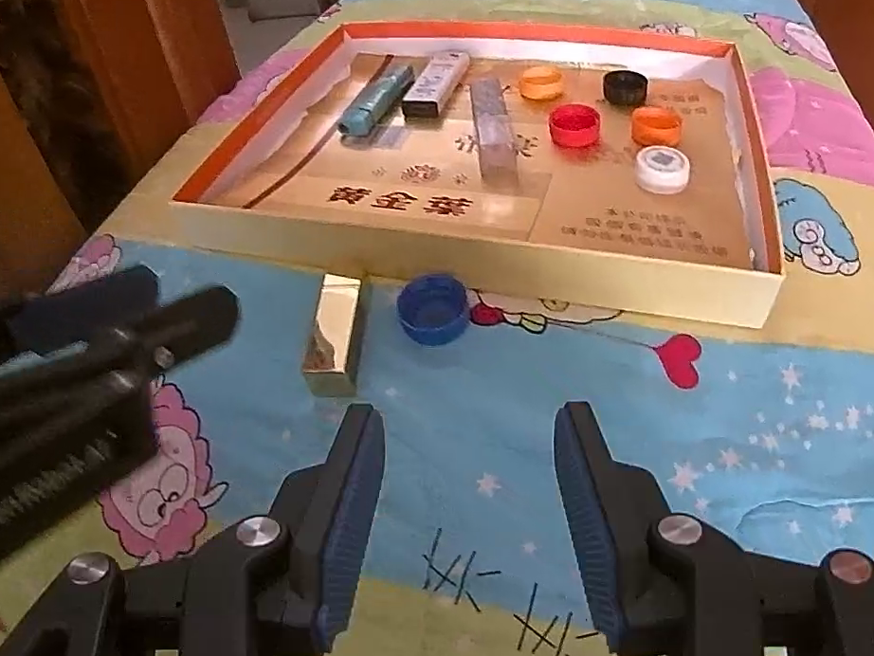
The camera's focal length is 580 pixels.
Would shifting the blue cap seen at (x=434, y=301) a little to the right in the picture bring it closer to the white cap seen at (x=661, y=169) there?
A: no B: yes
B
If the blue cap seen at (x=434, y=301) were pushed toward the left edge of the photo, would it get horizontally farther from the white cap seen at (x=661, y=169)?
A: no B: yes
B
